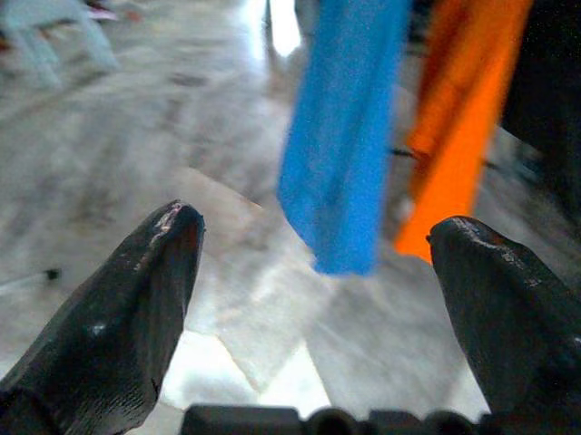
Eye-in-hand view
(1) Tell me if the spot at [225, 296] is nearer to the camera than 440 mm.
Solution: No.
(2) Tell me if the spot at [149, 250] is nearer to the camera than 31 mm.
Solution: No.
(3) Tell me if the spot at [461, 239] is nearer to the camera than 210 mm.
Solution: Yes.
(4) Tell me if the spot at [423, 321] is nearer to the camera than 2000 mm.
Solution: Yes.
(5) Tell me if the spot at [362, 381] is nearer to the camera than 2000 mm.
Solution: Yes.
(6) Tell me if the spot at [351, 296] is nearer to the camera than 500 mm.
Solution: No.
